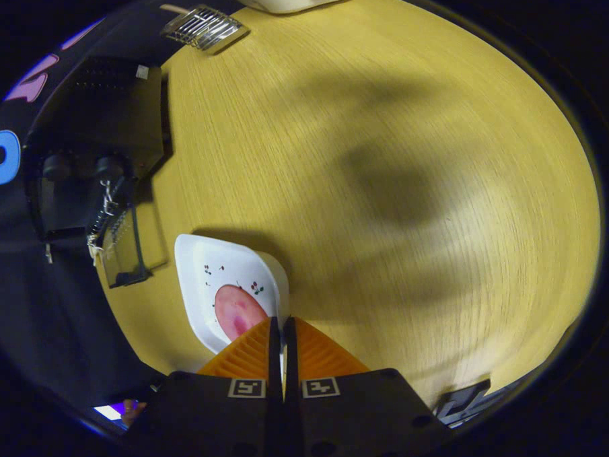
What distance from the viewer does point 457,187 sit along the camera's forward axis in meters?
0.13

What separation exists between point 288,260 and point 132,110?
0.28m

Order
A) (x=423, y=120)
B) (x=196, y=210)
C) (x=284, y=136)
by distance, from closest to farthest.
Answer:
(x=423, y=120), (x=284, y=136), (x=196, y=210)

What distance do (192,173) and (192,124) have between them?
0.07 metres

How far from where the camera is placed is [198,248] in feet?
0.70

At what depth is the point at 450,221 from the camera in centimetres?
13.4

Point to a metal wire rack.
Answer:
(203, 27)

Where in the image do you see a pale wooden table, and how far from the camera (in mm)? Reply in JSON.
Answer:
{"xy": [387, 116], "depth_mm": 133}

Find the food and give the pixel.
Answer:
(239, 311)

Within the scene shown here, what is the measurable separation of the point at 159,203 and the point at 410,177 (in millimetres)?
292

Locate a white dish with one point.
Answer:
(225, 278)

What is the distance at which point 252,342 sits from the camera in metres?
0.10

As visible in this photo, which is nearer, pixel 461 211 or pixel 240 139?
pixel 461 211

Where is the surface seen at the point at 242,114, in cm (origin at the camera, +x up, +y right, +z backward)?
(12.3, -5.5, -17.6)

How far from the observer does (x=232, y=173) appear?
0.20m

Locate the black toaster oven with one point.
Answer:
(97, 151)

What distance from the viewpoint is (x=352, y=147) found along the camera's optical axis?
0.492ft

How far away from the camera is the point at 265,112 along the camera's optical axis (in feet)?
0.55

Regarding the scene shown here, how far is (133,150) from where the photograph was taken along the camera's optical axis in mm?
175

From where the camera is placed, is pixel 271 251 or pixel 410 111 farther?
pixel 271 251

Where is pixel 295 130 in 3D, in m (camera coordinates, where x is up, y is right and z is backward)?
(0.090, -0.006, -0.162)

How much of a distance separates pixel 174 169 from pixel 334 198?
0.20 meters
